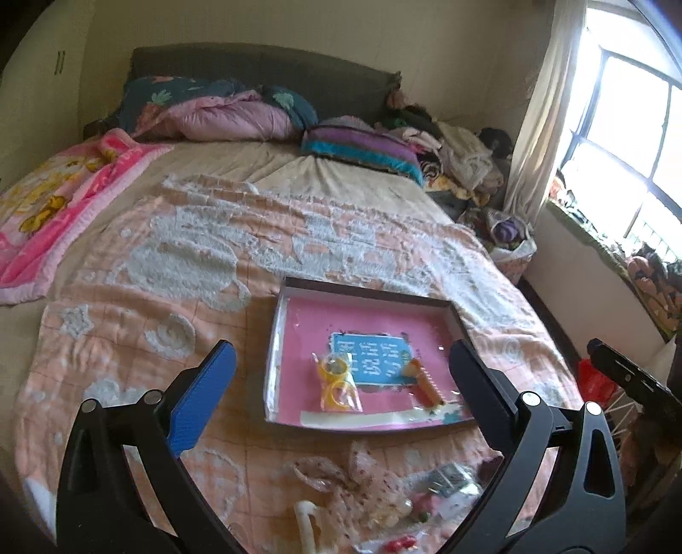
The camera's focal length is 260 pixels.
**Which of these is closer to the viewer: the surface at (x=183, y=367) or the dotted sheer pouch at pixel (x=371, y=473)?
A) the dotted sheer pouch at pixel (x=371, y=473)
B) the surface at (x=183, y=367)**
A

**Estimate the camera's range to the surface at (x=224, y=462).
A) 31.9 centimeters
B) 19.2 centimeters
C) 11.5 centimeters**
B

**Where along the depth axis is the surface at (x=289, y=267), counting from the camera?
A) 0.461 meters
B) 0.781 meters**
A

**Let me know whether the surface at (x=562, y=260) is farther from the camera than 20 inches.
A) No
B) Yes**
B

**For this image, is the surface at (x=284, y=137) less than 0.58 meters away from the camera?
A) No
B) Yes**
A

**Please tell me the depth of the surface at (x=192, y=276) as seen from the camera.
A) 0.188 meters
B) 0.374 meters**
B

